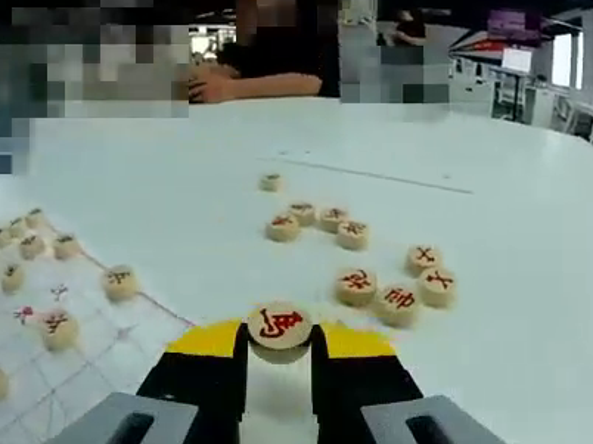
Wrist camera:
How far off is the seated person at pixel 272,43 from whoever took this picture? Roughly is fine. Spell it out. -> Thirty-six inches
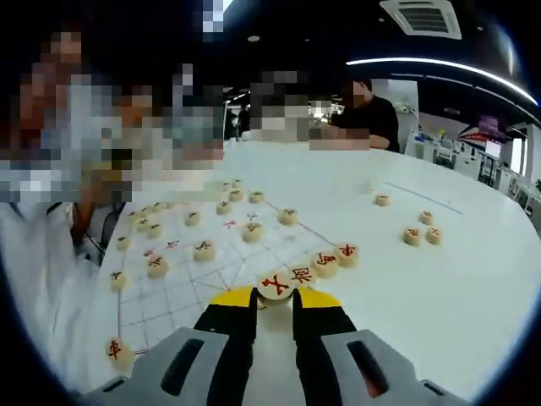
How far off is point 214,222 from whoever took this picture? Roughly is fine. Spell it out. -> Ten inches
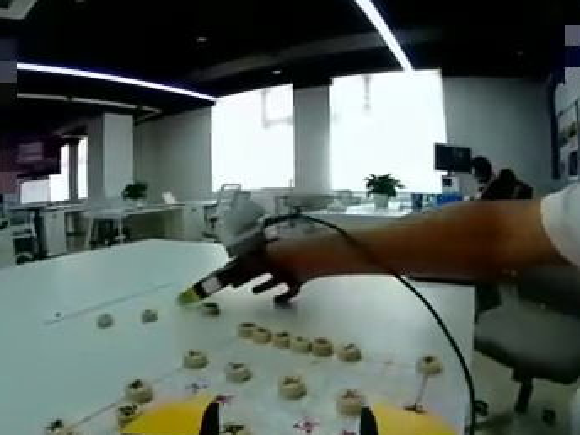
How far off is point 452,150 from whoever took this picture? Roughly is fine. Spell it out. -> One hundred fifty-eight inches
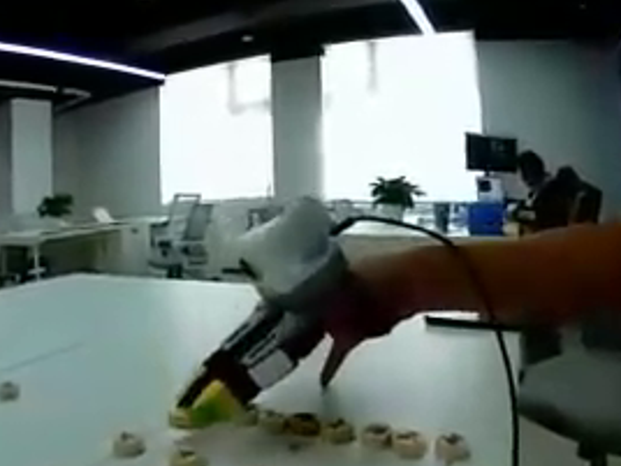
How far off is point 385,288 from whoever took this picture? Roughly is fine. Spell it out. -> Sixteen inches
